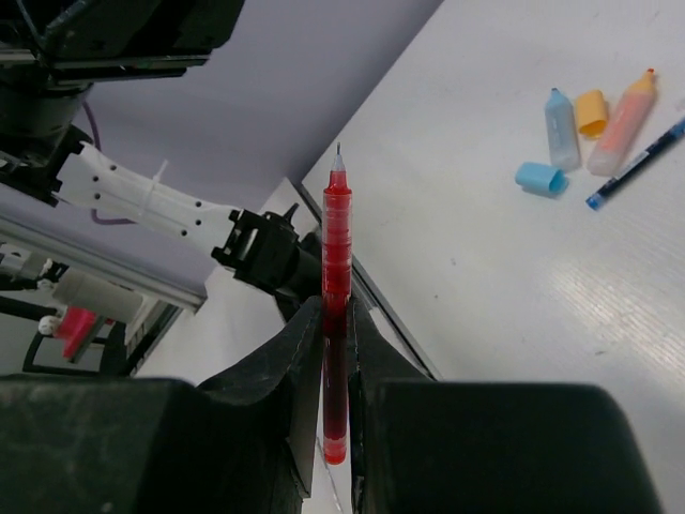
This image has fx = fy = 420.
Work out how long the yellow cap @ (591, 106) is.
Approximately 4.5 centimeters
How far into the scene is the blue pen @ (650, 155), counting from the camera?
Approximately 33.2 centimeters
